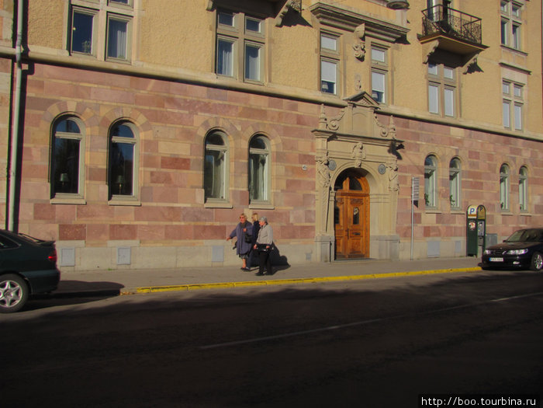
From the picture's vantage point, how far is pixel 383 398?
4.74 m

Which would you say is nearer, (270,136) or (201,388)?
(201,388)

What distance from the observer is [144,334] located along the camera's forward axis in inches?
293

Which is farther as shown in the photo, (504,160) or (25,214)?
(504,160)

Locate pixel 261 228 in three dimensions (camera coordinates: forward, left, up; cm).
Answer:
(1516, 29, -71)

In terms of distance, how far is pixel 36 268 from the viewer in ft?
30.8

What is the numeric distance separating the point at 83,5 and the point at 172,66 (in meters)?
3.04

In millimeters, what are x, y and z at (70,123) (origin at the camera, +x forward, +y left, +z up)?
(14883, 5820, 2341)

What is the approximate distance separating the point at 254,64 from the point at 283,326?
12.1 metres

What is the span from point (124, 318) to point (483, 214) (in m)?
17.9

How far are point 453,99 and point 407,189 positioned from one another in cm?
535

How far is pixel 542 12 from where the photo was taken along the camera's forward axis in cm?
2709

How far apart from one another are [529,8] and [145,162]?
72.9ft

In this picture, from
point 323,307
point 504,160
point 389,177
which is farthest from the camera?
point 504,160

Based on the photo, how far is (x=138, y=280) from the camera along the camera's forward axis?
1306cm

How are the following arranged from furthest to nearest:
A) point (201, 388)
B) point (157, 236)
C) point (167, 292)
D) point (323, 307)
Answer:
point (157, 236)
point (167, 292)
point (323, 307)
point (201, 388)

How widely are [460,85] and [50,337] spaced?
69.5 feet

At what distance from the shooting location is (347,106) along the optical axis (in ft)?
64.2

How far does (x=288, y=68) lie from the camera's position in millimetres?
18422

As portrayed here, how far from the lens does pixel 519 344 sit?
22.4ft

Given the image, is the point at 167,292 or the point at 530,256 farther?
the point at 530,256

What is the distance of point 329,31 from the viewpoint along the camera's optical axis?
19484mm

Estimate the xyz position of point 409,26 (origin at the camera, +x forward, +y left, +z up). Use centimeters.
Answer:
(2184, -590, 753)
